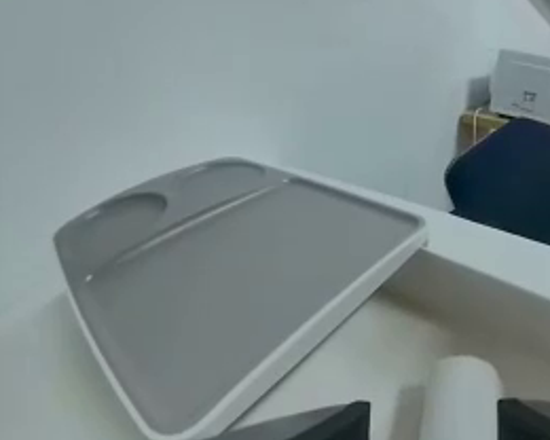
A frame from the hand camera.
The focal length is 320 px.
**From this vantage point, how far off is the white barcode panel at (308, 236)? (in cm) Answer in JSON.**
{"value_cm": null}

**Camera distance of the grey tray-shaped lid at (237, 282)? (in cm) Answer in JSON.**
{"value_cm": 18.3}

